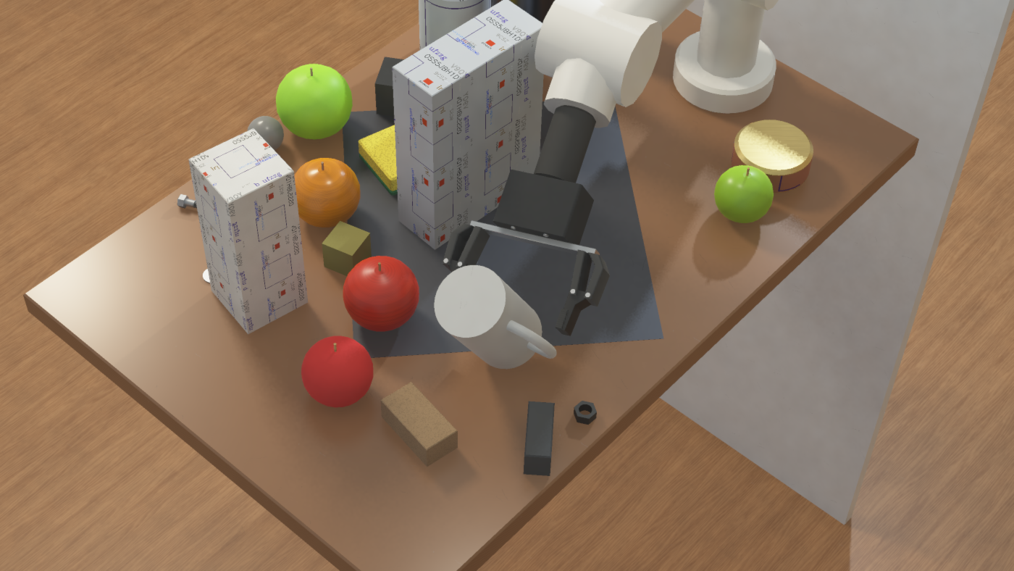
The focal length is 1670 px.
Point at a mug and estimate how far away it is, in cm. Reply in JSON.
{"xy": [489, 318], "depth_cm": 150.8}
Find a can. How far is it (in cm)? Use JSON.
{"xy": [775, 152], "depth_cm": 178.2}
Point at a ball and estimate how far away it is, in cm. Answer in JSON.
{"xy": [269, 130], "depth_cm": 178.8}
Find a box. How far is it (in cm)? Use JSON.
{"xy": [466, 120], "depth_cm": 163.1}
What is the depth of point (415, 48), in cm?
193.3
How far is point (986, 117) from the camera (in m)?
3.202
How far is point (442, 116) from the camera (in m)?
1.596
